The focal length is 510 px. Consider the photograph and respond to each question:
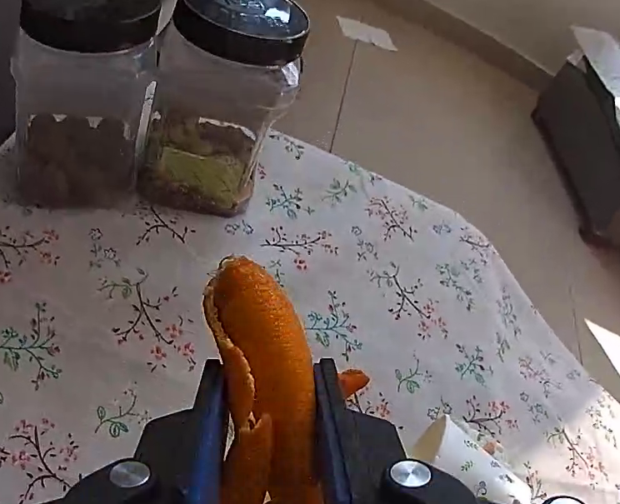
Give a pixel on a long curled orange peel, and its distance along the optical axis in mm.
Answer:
(271,366), 107 mm

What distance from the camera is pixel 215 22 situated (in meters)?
0.29

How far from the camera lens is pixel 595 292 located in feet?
3.42

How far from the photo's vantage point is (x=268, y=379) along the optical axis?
10.6cm

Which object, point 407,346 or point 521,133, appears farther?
point 521,133

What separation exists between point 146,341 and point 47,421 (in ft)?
0.28

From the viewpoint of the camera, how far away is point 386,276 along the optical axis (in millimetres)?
431

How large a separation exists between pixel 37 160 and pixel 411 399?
323 mm

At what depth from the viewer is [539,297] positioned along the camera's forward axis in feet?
3.09

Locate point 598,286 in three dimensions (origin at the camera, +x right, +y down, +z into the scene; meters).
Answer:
(0.675, 0.078, 1.062)

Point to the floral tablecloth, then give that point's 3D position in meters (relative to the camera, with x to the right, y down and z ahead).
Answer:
(29, 332), at (-0.173, 0.051, 0.282)

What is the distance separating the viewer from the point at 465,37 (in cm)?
159.6

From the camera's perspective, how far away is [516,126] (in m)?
1.39

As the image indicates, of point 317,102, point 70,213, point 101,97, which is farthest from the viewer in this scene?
point 317,102

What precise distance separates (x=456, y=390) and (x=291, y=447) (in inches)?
12.39

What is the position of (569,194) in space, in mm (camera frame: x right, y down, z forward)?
(711, -155, 1272)

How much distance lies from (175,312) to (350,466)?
10.53 inches

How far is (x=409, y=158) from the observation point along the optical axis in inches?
41.34

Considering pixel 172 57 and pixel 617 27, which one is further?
pixel 617 27
